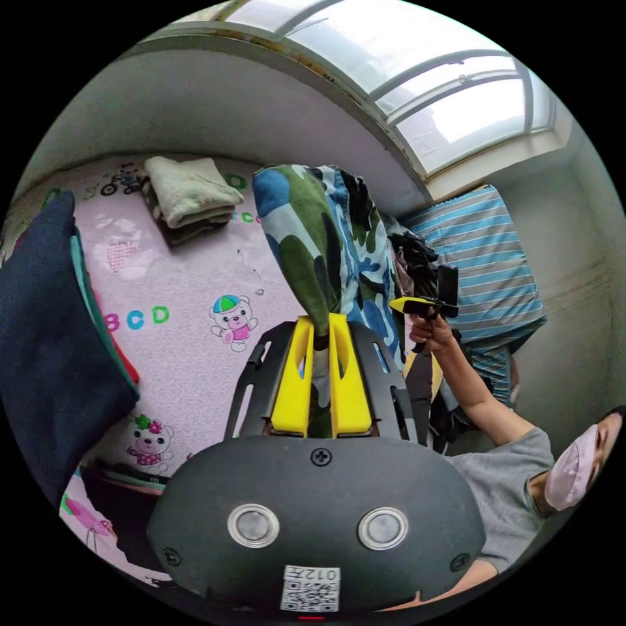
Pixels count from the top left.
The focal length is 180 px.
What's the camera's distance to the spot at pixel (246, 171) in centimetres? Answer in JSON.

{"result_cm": 58.1}

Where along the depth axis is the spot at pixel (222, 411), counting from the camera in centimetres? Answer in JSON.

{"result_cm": 36.7}

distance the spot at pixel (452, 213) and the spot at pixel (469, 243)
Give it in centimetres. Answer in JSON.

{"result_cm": 30.6}

